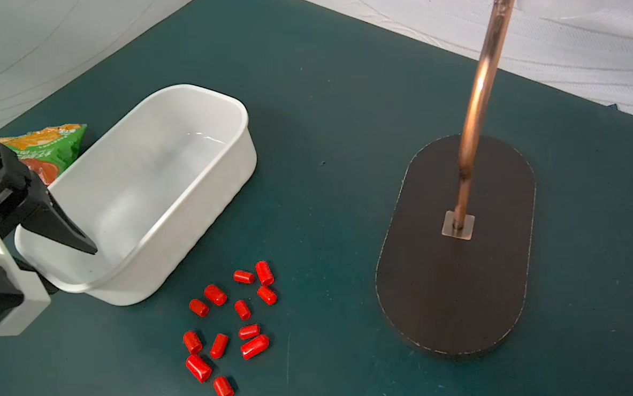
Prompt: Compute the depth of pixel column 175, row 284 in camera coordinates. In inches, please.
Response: ~15.0 in.

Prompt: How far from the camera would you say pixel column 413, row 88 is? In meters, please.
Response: ~0.497 m.

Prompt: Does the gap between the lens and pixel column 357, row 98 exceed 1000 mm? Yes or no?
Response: No.

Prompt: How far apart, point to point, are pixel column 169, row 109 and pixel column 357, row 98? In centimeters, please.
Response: ~24.6 cm.

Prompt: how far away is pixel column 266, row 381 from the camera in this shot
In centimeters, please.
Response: ~29.9 cm.

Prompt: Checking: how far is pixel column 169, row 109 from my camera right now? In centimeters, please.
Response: ~47.1 cm.

